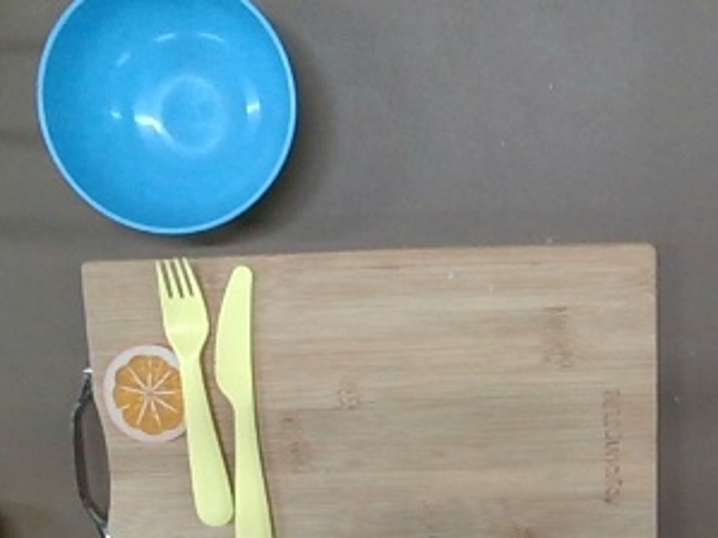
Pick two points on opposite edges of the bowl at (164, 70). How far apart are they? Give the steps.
Real size ≈ 13.1 cm
Edges: (37, 100), (294, 100)
Apparent size = 294 − 37 = 257 px
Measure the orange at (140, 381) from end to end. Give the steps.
Real size ≈ 5.5 cm
Edges: (138, 347), (146, 441)
Apparent size = √((146 − 138)² + (441 − 347)²) = 94 px
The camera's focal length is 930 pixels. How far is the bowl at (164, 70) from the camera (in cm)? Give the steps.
Distance = focal length × real size / apparent size = 930 × 13.1 / 257 = 47.4 cm
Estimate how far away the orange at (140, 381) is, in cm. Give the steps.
Distance = focal length × real size / apparent size = 930 × 5.5 / 94 = 54.4 cm
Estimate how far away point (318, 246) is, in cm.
54.1
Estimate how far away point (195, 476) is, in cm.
54.4
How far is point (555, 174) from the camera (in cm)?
53.2
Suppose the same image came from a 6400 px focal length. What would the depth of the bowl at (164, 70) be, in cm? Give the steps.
Distance = focal length × real size / apparent size = 6400 × 13.1 / 257 = 326.2 cm
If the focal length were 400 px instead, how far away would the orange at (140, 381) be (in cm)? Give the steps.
Distance = focal length × real size / apparent size = 400 × 5.5 / 94 = 23.4 cm
